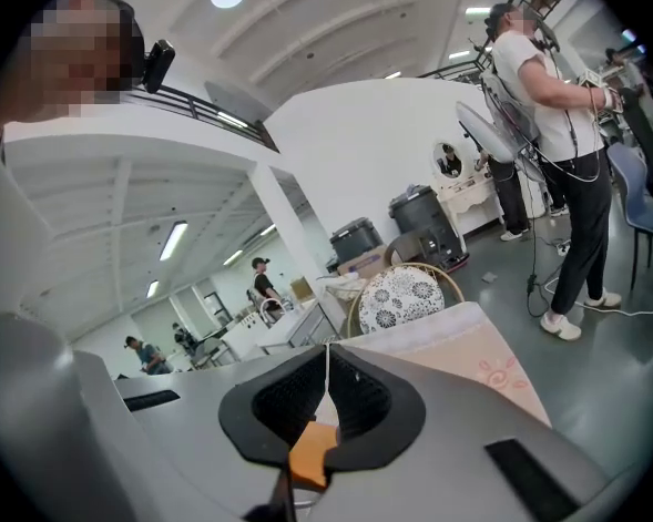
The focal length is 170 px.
(1) whats closer to the camera the surface at (376, 320) or the surface at (172, 242)
Answer in a sentence.
Solution: The surface at (376, 320) is in front.
(2) whats closer to the camera the surface at (265, 156) or the surface at (419, 347)
Answer in a sentence.
Solution: The surface at (419, 347) is in front.
(3) whats closer to the camera the surface at (465, 188) or the surface at (317, 229)
Answer in a sentence.
Solution: The surface at (465, 188) is in front.
